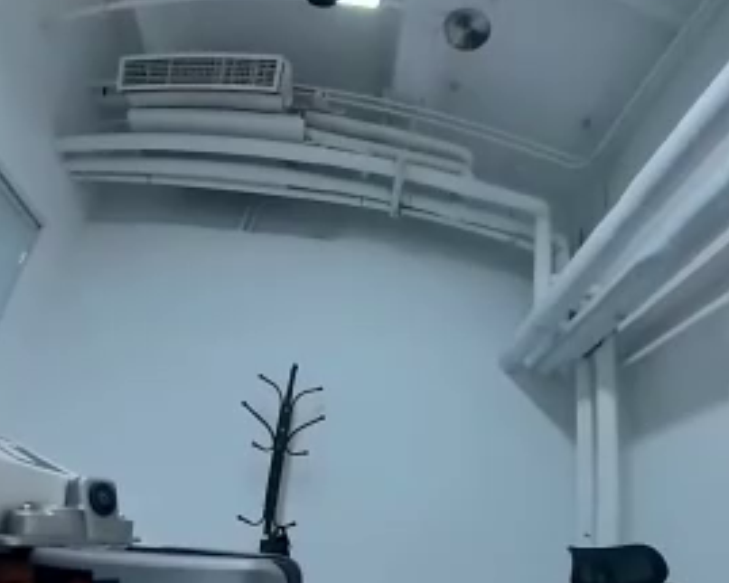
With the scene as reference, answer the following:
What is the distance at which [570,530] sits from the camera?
1.64 m

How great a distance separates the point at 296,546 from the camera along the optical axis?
1.61 meters

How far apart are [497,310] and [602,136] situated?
1189 millimetres

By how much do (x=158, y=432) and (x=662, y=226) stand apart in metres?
2.31

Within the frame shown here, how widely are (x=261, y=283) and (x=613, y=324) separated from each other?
1.83m

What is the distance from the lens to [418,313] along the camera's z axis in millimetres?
2300

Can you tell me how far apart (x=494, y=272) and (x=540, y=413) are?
0.94 metres

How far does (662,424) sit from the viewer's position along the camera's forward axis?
1346 millimetres

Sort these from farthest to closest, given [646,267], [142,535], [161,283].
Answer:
[161,283] → [142,535] → [646,267]

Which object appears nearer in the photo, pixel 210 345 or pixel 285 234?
pixel 210 345

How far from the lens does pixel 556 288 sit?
1.53 m

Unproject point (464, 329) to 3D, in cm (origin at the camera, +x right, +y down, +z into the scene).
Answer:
(56.0, 20.2, 225.9)

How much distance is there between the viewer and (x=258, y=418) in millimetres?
1805

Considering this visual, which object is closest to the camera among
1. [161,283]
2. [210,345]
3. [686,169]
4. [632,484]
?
[686,169]

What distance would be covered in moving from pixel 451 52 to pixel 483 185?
31.04 inches

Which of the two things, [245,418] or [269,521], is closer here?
[269,521]

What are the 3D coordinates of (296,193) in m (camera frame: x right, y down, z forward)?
(-0.379, -0.544, 2.390)

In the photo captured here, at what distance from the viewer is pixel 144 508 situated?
1.69m

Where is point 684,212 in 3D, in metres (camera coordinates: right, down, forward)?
(0.974, -0.311, 1.062)

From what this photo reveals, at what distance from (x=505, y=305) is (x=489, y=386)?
0.56 meters

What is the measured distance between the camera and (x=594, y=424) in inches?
60.85

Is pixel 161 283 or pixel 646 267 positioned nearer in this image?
pixel 646 267

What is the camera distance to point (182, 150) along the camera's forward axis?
2.29 metres
